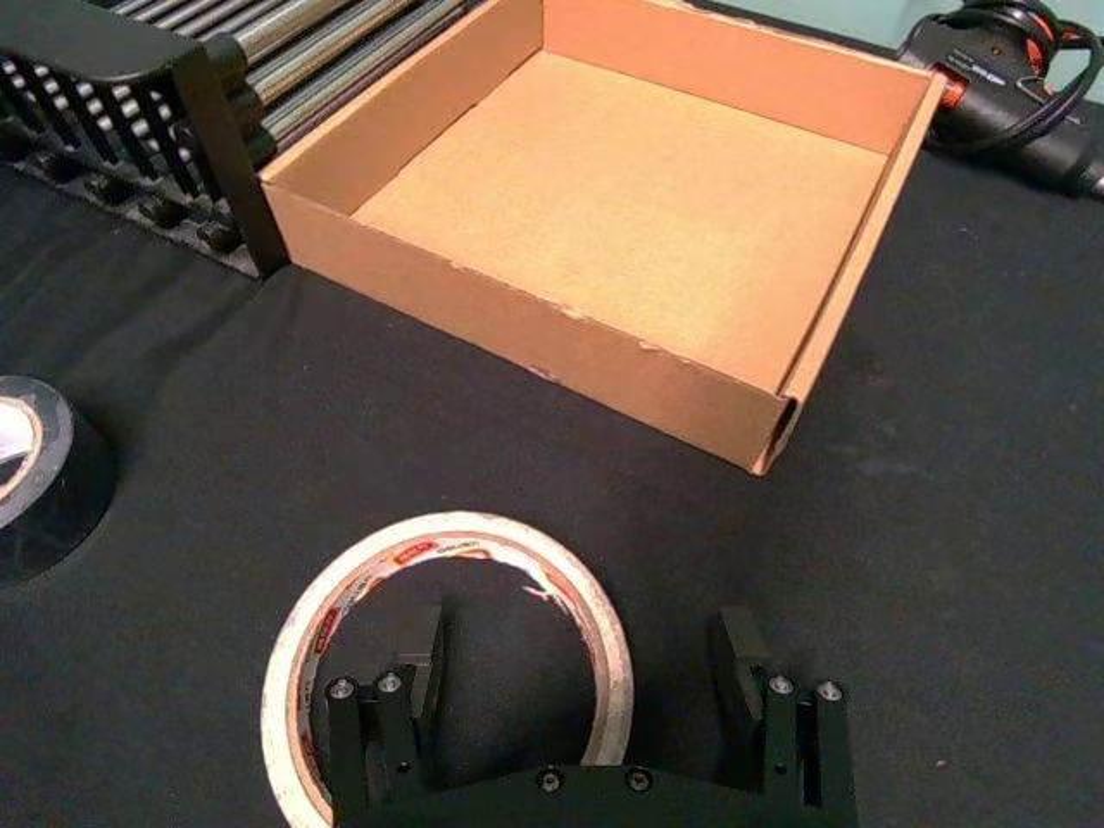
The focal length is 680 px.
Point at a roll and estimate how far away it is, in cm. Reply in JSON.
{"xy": [56, 457], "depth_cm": 19.0}
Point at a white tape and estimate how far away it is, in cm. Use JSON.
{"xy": [445, 535], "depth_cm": 19.7}
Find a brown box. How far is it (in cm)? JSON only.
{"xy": [633, 197], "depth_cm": 29.2}
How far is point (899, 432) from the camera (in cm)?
22.4
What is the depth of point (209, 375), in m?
0.24
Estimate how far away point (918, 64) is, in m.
0.29
